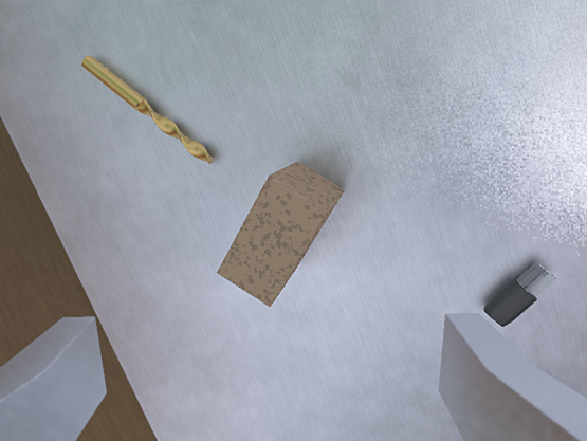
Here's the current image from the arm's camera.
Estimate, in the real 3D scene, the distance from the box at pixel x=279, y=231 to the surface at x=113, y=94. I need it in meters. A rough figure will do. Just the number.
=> 0.16
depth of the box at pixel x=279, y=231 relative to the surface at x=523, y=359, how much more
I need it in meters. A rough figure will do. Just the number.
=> 0.12
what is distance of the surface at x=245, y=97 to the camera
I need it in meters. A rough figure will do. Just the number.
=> 0.27
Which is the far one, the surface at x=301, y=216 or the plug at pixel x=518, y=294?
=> plug at pixel x=518, y=294
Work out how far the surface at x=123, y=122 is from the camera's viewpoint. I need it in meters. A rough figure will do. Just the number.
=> 0.29
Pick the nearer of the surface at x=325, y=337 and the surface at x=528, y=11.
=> surface at x=528, y=11
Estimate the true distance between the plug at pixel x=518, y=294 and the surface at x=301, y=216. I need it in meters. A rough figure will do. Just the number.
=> 0.13
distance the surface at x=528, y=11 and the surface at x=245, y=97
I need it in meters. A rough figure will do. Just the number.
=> 0.15
